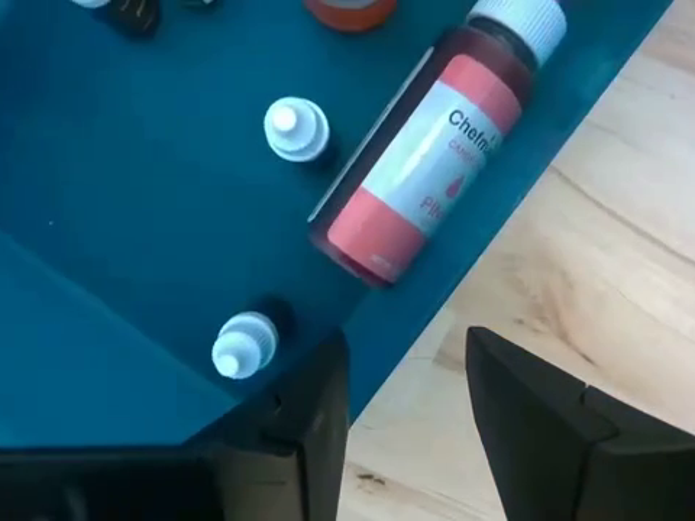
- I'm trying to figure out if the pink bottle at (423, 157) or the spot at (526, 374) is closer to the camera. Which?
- the spot at (526, 374)
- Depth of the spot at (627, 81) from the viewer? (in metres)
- 0.160 m
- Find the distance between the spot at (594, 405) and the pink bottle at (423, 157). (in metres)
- 0.086 m
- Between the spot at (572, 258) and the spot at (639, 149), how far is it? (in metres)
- 0.044 m
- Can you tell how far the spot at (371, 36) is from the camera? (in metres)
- 0.164 m
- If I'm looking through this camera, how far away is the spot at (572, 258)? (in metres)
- 0.167 m
